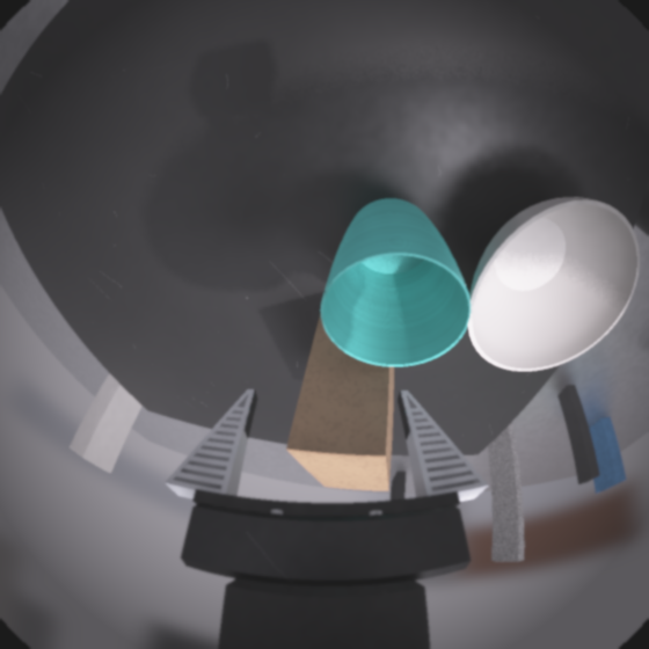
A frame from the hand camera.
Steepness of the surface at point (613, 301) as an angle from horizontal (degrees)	70
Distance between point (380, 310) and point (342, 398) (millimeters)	79
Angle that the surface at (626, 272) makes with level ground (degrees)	72
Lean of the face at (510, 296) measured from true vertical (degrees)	41
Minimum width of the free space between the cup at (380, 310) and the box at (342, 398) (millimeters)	9
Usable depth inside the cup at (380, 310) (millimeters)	100
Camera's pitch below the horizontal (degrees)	44
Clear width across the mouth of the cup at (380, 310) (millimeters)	85
